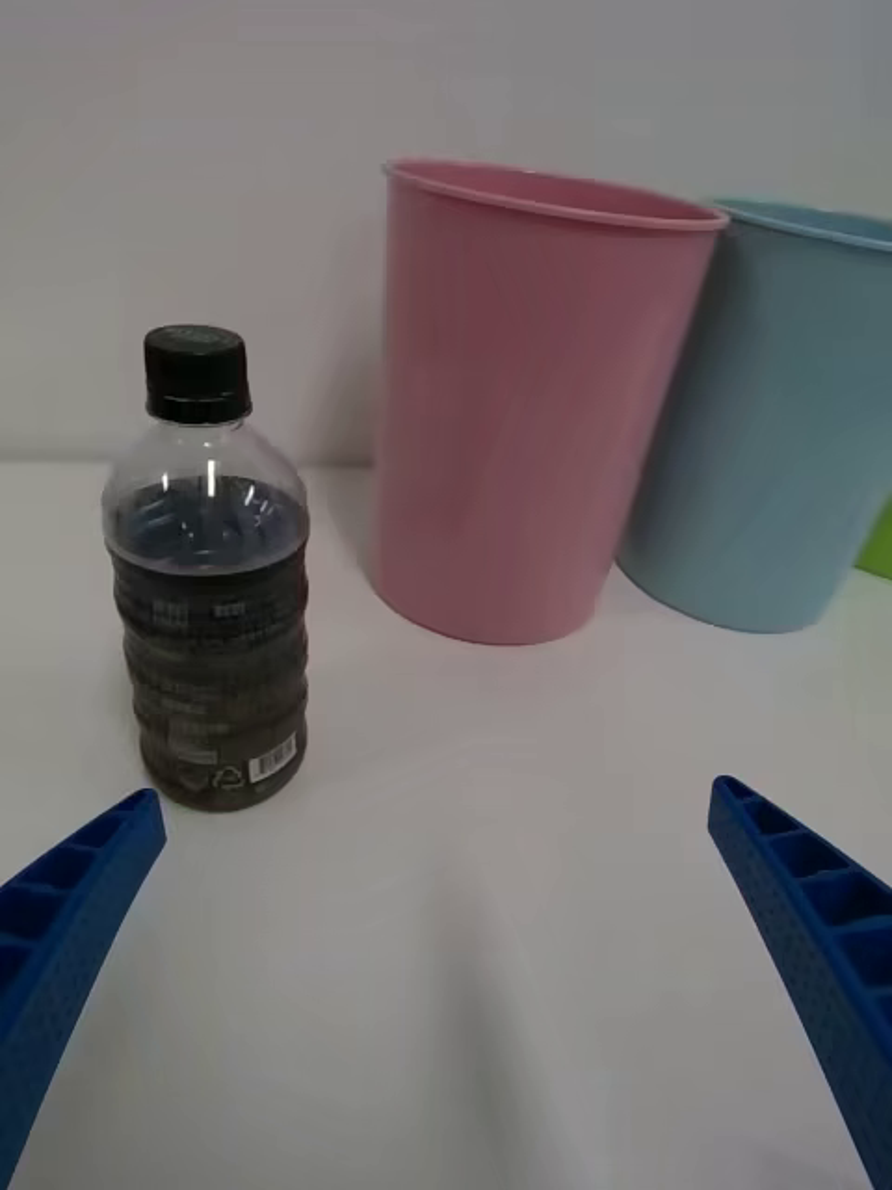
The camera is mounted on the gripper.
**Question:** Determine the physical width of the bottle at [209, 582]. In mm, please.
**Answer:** About 63 mm.

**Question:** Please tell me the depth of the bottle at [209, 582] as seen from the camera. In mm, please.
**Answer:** Approximately 234 mm.

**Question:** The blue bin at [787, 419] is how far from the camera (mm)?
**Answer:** Roughly 390 mm from the viewpoint.

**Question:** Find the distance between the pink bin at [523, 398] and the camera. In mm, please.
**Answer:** That's 338 mm.

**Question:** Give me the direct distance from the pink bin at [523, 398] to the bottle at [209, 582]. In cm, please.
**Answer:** The distance is about 17.6 cm.

